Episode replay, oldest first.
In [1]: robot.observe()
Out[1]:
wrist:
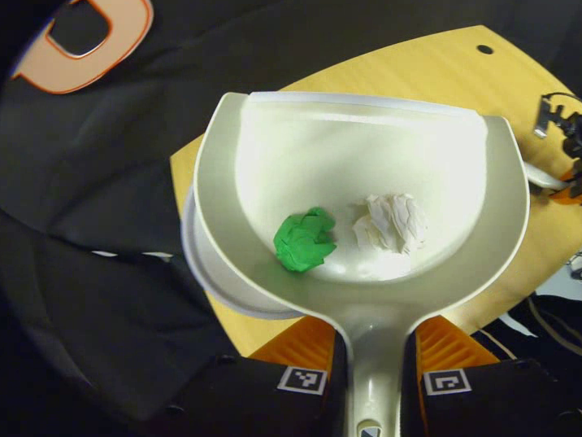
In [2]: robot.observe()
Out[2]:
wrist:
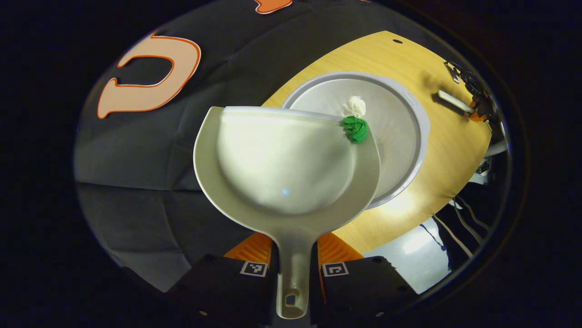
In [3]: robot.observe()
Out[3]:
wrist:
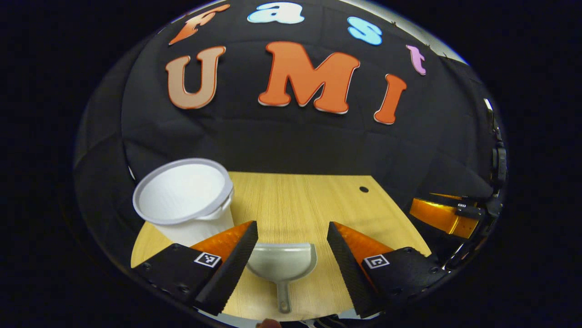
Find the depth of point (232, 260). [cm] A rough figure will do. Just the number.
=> 7
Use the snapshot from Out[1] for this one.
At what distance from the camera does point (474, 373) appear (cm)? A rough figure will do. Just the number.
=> 5
